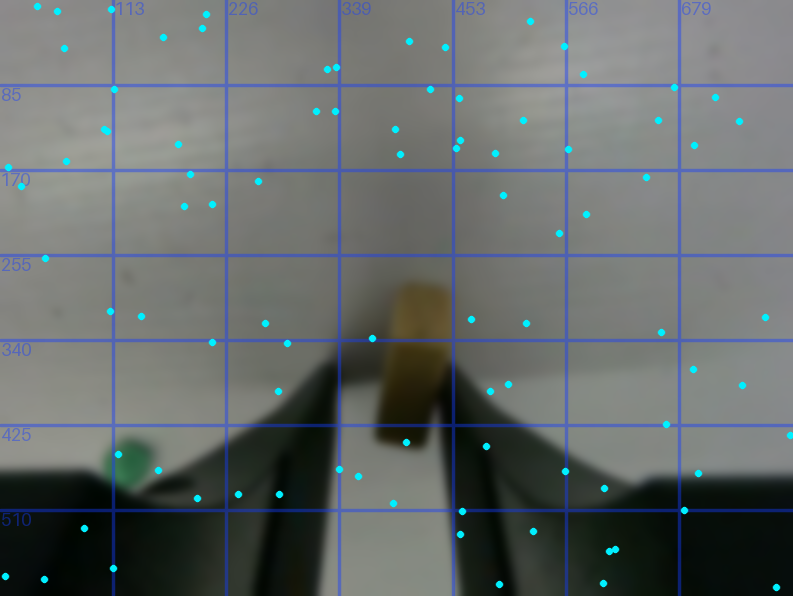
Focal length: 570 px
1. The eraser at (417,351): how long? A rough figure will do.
4 centimetres
